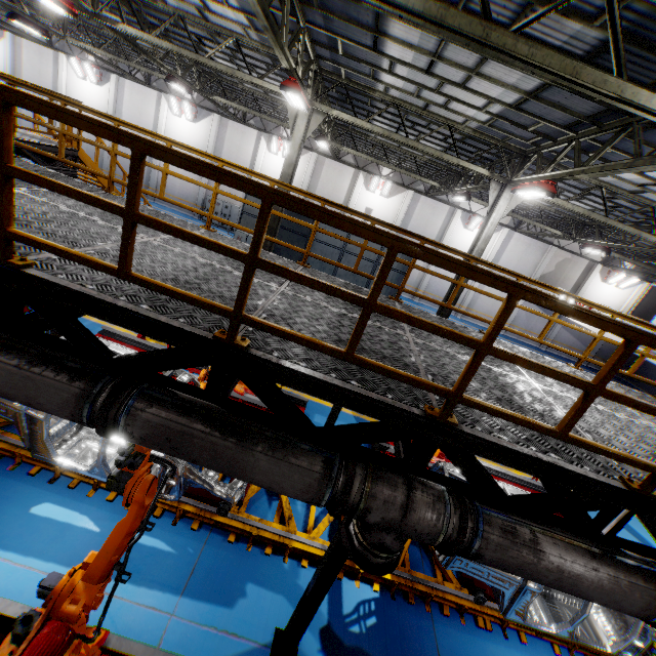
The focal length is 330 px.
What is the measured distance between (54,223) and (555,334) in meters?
33.6

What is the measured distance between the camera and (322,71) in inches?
427

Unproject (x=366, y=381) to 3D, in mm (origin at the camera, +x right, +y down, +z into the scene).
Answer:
(364, 510, 3107)

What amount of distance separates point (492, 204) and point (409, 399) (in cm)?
1135

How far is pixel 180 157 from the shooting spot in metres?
2.35

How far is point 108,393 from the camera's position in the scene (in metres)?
2.59

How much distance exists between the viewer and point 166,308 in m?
3.04

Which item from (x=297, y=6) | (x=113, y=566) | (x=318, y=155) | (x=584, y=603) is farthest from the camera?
(x=318, y=155)

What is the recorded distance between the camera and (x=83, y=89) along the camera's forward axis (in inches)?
995

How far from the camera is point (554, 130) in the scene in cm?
891

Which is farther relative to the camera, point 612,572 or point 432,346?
point 432,346

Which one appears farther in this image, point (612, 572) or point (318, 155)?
point (318, 155)

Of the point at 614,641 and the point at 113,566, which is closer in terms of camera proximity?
the point at 113,566

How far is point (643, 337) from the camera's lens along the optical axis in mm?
2502

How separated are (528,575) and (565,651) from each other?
5.38 meters

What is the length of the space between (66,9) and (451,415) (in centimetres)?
1513

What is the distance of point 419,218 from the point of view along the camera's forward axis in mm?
26328

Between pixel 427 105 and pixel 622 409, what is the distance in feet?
32.4

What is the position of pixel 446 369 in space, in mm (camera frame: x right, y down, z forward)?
(1493, 524, 4137)

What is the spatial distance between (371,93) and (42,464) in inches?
514

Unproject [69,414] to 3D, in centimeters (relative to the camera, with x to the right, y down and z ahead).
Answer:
(-203, 68, 257)

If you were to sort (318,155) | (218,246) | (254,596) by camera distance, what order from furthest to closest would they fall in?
1. (318,155)
2. (254,596)
3. (218,246)

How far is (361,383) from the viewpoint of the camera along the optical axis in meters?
3.04
